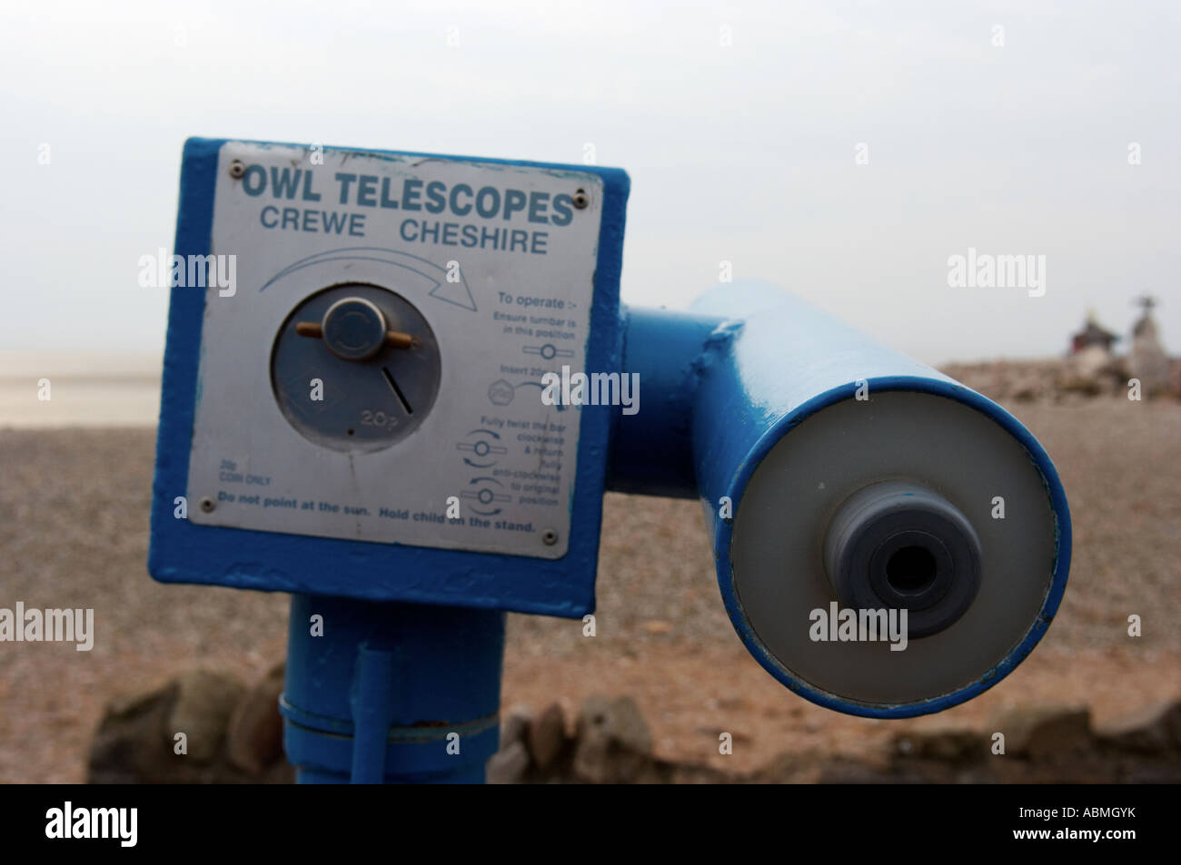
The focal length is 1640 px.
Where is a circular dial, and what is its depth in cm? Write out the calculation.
Location: (354, 367)
Opposite edges: (276, 335), (433, 400)
Apparent span = √((433 − 276)² + (400 − 335)²) = 170 px
Physical span ≈ 8.0 cm
Distance = focal length × physical span ÷ apparent span = 1640 × 8.0 ÷ 170 = 77.2 cm
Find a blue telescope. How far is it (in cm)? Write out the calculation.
Location: (511, 472)
Opposite edges: (170, 366), (1063, 571)
Apparent span = √((1063 − 170)² + (571 − 366)²) = 916 px
Physical span ≈ 43.1 cm
Distance = focal length × physical span ÷ apparent span = 1640 × 43.1 ÷ 916 = 77.2 cm
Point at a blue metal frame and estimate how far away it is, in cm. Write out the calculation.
Location: (364, 556)
Opposite edges: (158, 439), (601, 486)
Apparent span = √((601 − 158)² + (486 − 439)²) = 445 px
Physical span ≈ 21.0 cm
Distance = focal length × physical span ÷ apparent span = 1640 × 21.0 ÷ 445 = 77.4 cm
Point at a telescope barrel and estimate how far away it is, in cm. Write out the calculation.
Location: (846, 499)
Opposite edges: (626, 311), (1023, 655)
Apparent span = √((1023 − 626)² + (655 − 311)²) = 525 px
Physical span ≈ 21.8 cm
Distance = focal length × physical span ÷ apparent span = 1640 × 21.8 ÷ 525 = 68.1 cm
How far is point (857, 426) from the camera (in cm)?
67.2
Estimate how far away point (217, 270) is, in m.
0.776
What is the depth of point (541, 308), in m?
0.766
